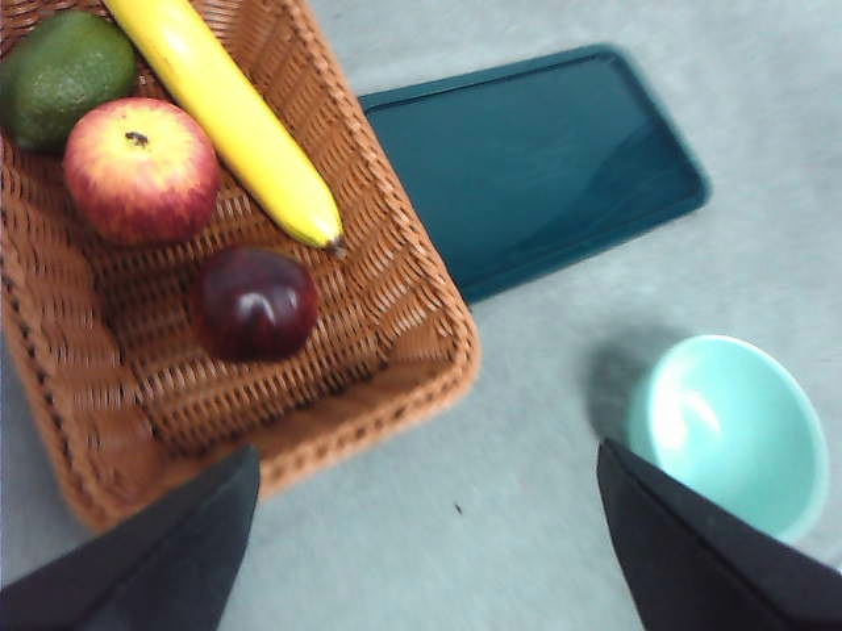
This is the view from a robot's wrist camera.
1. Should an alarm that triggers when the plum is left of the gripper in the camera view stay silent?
no
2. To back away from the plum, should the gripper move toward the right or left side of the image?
right
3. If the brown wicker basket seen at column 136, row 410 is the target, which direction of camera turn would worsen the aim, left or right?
right
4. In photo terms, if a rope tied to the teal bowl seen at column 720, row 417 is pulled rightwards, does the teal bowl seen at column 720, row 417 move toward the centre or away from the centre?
away from the centre
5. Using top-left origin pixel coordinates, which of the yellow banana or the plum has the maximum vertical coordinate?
the plum
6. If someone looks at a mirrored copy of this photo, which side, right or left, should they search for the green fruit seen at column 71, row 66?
right
